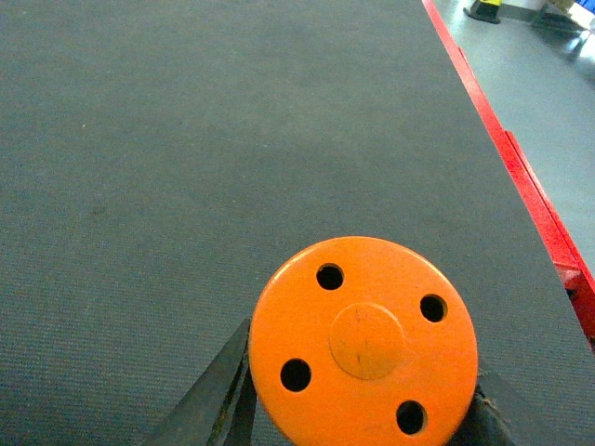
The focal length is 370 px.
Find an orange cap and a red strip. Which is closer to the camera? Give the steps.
Orange cap: pixel (363, 341), depth: about 7.0 cm
Red strip: pixel (521, 177), depth: about 42.0 cm
Compare the depths: 7.0 < 42.0
Closer to the camera: orange cap
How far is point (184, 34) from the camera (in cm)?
51.4
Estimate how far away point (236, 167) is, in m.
0.34
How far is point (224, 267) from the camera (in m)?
0.27
